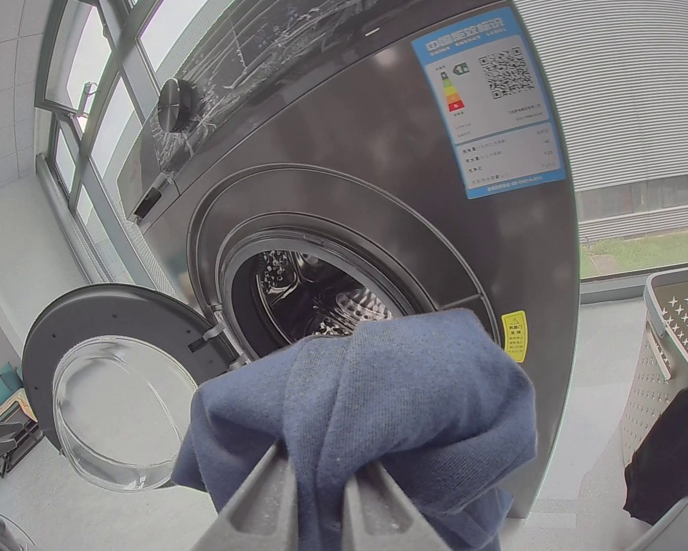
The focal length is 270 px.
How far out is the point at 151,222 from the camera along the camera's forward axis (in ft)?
1.23

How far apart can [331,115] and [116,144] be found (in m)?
2.39

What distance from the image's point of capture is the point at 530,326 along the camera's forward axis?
7.55 inches

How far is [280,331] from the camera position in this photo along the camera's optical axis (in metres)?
0.49

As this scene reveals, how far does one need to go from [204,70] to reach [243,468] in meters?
0.31

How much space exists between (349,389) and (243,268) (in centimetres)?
31.4

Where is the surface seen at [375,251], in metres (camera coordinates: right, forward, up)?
(0.028, 0.236, 0.021)

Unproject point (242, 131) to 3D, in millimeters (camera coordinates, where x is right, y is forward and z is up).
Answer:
(-89, 215, 132)

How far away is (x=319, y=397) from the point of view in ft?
0.24

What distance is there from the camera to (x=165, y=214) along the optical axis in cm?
34.0

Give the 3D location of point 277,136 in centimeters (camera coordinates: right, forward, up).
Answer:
(-5.3, 20.7, 11.8)

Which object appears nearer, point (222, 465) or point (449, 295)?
point (222, 465)

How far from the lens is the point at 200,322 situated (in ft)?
1.34

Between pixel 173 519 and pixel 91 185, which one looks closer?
pixel 173 519

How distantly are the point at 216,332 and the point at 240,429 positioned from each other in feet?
1.28

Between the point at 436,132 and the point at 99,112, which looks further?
the point at 99,112

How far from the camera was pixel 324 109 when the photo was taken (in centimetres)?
18.1

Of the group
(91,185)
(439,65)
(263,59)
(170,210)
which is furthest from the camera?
(91,185)

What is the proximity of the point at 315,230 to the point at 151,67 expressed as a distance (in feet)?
5.78

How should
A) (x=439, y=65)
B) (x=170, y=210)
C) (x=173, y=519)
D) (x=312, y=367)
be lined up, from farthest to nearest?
(x=173, y=519) > (x=170, y=210) > (x=439, y=65) > (x=312, y=367)

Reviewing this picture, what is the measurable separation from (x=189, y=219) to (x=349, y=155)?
0.25 m

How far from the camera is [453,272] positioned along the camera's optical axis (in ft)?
0.68

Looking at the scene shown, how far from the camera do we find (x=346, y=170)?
0.20 metres
